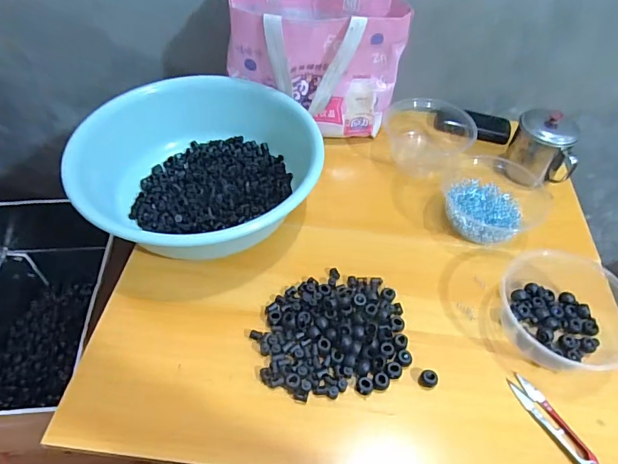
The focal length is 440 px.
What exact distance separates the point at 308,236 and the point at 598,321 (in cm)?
35.5

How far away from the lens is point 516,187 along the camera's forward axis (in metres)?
0.64

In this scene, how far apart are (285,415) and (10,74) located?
79.5cm

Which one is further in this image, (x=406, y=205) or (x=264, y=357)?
(x=406, y=205)

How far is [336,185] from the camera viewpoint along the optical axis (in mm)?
645

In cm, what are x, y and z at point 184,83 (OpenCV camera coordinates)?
(-17.7, -21.2, 63.8)

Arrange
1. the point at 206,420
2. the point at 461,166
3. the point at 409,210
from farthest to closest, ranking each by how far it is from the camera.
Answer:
the point at 461,166
the point at 409,210
the point at 206,420

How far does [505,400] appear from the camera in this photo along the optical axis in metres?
0.45

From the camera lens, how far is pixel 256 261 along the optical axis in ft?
1.82

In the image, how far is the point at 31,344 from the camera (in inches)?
33.50

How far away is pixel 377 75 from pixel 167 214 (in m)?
0.36

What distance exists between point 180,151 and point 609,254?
876 millimetres

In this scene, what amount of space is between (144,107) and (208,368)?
37.7cm

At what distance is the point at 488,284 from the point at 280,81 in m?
0.39

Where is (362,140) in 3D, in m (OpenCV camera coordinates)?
(0.085, -0.145, 0.705)

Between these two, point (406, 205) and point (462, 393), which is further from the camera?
point (406, 205)

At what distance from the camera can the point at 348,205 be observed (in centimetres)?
61.9

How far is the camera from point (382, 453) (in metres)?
0.43

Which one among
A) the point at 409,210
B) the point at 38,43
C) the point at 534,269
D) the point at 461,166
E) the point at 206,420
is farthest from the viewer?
the point at 38,43

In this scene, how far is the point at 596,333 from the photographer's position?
1.609 ft

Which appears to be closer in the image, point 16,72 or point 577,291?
point 577,291

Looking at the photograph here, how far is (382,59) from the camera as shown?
63.2 centimetres

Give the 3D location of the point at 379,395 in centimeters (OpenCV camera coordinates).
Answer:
(7.2, 16.7, 44.8)
